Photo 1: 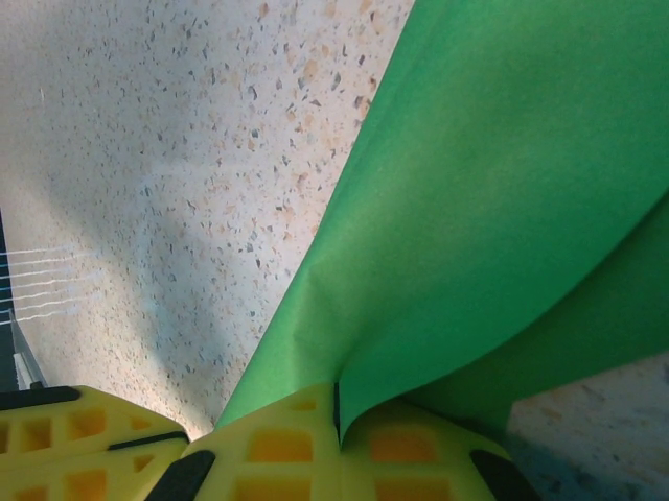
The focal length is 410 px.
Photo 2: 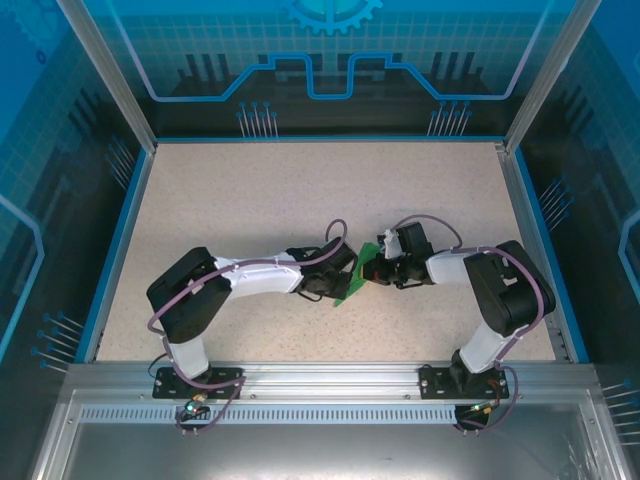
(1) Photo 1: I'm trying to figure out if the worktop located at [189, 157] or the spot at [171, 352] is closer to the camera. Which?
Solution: the worktop located at [189, 157]
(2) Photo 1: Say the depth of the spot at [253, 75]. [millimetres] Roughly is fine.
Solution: approx. 107 mm
